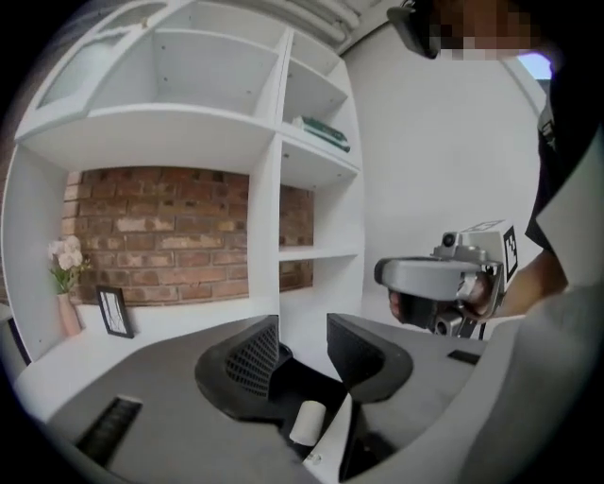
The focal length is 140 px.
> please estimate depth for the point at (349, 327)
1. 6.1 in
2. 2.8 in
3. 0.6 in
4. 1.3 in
2
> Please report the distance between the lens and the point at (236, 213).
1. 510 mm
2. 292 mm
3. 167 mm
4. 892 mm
1
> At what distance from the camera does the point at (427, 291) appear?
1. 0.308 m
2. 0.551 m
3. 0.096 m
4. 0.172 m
3
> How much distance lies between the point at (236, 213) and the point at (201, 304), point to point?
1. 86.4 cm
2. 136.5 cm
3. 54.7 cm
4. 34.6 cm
4
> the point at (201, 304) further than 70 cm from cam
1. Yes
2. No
2
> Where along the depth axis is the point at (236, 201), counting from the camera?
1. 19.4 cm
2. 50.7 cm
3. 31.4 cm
2
